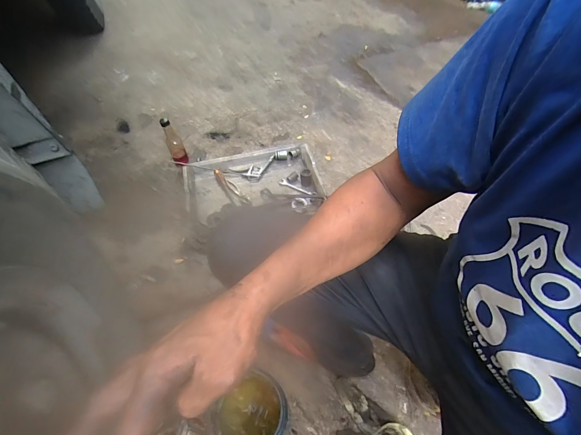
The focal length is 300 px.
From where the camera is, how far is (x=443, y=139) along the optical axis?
0.864 feet

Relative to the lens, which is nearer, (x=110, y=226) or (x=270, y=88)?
(x=110, y=226)

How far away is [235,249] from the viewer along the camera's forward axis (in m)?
0.398

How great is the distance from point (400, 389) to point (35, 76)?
2.001 meters

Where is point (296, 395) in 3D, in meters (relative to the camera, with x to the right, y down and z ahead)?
(0.013, 0.397, 0.665)

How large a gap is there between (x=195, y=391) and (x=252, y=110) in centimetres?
122.2

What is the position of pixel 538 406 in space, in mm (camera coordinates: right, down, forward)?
(201, 153, 242)

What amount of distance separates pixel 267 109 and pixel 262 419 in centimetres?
110.4

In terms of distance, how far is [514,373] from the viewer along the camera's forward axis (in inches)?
10.02

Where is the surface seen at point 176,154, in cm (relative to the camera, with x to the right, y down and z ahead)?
(-41.4, -22.9, 107.8)

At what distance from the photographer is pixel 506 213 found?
0.230 m

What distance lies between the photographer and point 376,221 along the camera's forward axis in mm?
331

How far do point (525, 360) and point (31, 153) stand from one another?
689 millimetres

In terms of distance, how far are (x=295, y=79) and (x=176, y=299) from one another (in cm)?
113.7

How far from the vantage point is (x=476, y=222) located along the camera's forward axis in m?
0.264

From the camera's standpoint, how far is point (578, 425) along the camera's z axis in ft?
0.718

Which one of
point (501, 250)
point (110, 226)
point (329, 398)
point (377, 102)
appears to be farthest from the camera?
point (377, 102)

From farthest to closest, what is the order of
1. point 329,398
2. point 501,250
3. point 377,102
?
point 377,102 > point 329,398 > point 501,250

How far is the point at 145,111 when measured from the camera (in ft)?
4.252

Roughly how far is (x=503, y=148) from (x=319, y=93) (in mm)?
1254

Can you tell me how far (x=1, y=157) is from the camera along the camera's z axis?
30.0 cm

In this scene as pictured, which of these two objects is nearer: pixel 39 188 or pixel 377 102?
pixel 39 188

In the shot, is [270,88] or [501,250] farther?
[270,88]
